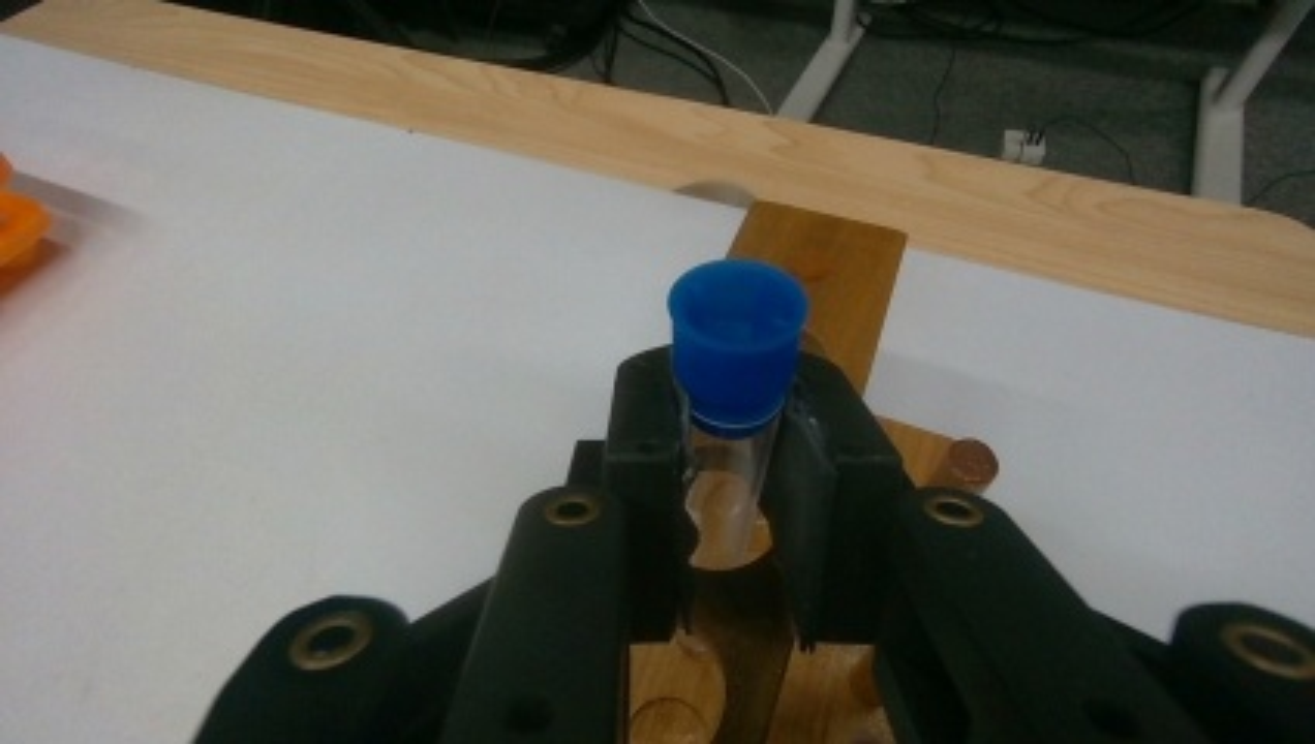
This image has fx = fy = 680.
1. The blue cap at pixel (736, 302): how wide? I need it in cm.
1.2cm
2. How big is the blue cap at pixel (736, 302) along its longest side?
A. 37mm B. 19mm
B.
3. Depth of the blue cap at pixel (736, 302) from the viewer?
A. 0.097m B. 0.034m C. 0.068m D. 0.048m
C.
